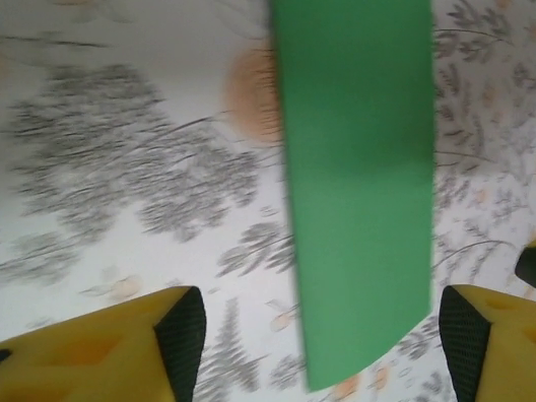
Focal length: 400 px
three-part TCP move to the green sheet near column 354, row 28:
Right: 2 cm, then up: 5 cm, then forward: 12 cm
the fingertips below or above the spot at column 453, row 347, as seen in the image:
Above
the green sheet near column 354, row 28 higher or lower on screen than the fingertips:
Higher
